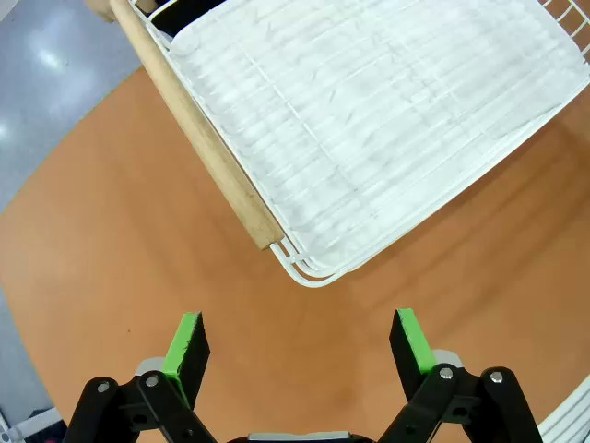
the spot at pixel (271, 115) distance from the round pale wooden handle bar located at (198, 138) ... 148 millimeters
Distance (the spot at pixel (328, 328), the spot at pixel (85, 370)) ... 286 millimeters
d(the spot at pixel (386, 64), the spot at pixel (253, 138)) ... 155 millimeters
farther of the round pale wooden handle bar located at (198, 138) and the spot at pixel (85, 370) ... the spot at pixel (85, 370)
